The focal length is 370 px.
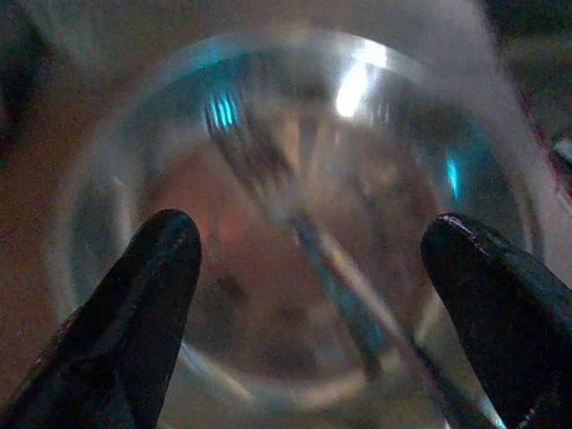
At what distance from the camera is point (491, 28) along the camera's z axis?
0.221m

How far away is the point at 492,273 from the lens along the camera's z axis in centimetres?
7.3

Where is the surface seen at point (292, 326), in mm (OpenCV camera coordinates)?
(1, 44, 144)

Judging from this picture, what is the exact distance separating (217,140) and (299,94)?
1.91 inches

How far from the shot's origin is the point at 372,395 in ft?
0.438

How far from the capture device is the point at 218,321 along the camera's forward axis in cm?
14.3

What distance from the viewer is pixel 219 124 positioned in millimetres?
175

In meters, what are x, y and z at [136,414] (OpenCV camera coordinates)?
(-0.027, 0.034, 0.062)

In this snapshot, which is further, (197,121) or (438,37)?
(438,37)

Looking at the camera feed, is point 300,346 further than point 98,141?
No

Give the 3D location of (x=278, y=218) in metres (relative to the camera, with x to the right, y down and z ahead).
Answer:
(-0.005, 0.001, 0.161)

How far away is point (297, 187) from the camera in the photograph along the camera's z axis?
6.54 inches

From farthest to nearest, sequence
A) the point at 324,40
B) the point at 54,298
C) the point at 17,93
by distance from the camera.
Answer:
the point at 324,40, the point at 17,93, the point at 54,298

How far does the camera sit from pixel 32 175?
0.524 ft

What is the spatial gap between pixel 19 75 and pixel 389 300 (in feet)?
0.638

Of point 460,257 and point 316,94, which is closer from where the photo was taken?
point 460,257

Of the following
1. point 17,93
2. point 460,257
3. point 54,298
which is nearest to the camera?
point 460,257

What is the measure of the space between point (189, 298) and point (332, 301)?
7.2 cm

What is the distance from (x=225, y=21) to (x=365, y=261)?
150 millimetres

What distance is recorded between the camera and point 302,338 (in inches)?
5.58

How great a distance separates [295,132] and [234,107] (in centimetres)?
3.3

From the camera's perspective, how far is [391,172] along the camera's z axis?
6.68 inches

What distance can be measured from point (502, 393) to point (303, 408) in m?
0.081
